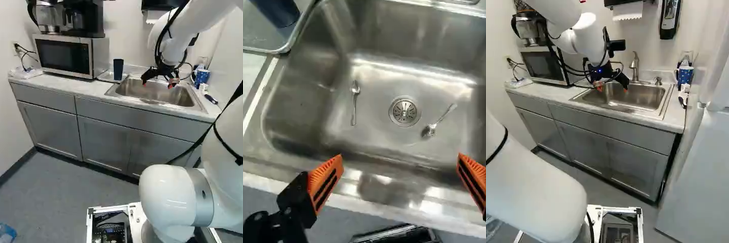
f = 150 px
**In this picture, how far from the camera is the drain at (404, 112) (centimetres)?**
49.5 cm

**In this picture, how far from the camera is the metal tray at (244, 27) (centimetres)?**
41.5 cm

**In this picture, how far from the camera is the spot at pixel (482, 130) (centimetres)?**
38.6 cm

